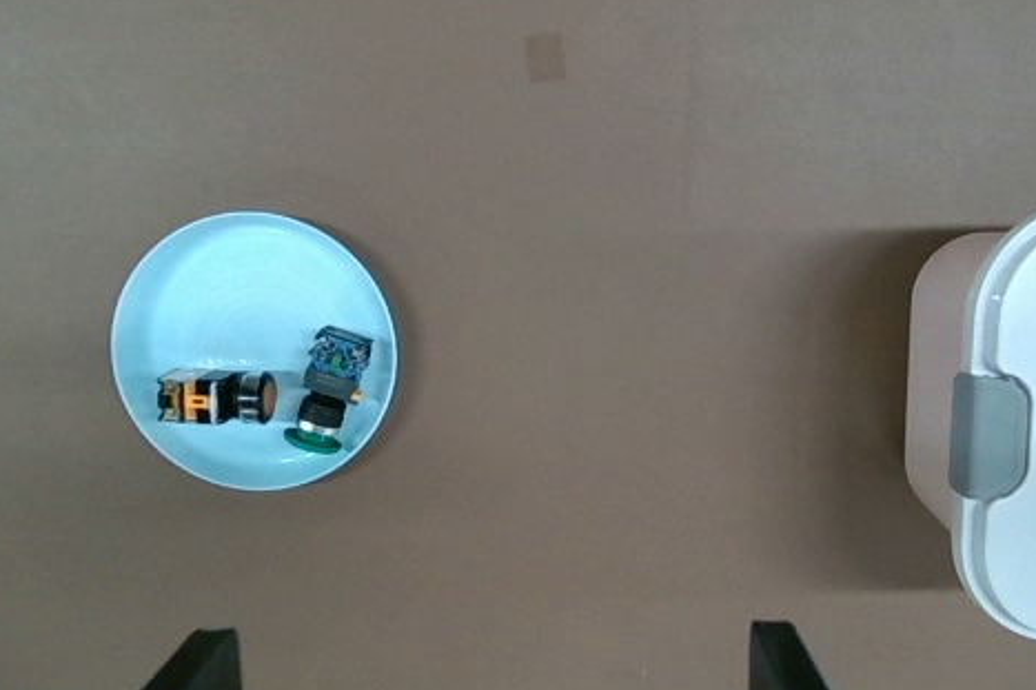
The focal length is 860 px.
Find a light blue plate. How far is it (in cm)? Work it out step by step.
Location: (218, 296)
Opposite edges: (112, 351), (398, 351)
Span in the image = 398 - 112 = 286 px
Physical span ~ 18.6 cm
Distance = focal length * physical span / span in the image = 860 * 18.6 / 286 = 55.9 cm
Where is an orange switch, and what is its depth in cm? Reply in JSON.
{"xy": [209, 400], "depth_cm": 54.1}
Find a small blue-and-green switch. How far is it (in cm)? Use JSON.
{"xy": [327, 384], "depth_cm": 54.8}
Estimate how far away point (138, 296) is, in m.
0.556
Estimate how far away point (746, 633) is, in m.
0.611
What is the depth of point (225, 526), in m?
0.592
